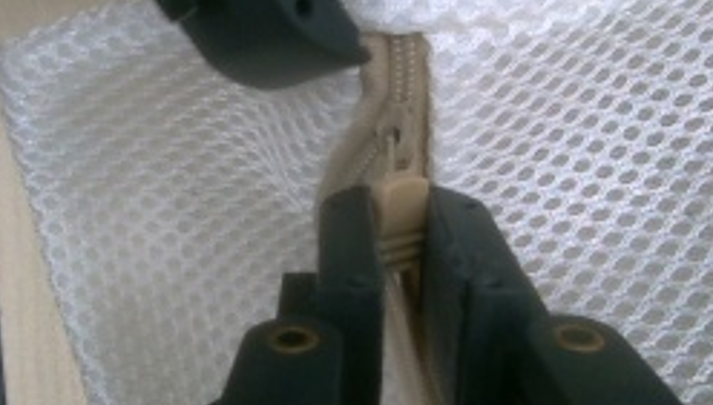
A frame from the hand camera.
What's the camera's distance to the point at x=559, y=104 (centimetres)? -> 14.2 centimetres.
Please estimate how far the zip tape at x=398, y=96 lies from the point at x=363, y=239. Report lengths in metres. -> 0.026 metres.
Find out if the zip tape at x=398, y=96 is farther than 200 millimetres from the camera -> No.
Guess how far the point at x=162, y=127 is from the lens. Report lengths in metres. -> 0.141 metres.
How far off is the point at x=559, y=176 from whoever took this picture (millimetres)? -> 138 millimetres.
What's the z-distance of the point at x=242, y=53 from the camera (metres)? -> 0.087 metres.
